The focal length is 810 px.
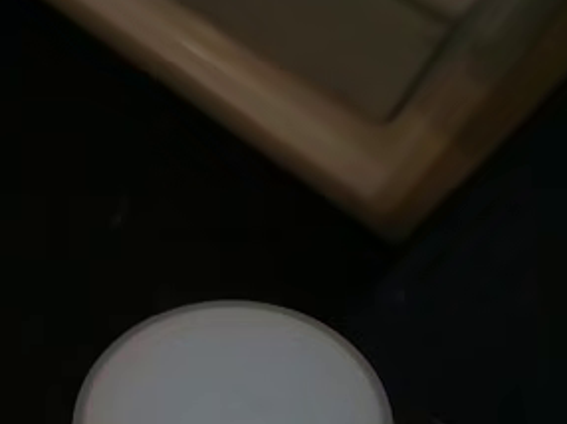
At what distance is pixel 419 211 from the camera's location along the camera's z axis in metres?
0.627

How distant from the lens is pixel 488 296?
2.279 ft

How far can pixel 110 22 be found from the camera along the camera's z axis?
0.649m

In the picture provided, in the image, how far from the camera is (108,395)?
3.25 inches

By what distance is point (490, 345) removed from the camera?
0.681m

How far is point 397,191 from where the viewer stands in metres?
0.612

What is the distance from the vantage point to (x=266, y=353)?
8.9 cm

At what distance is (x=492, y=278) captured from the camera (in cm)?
70.0

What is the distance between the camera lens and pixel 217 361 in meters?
0.088
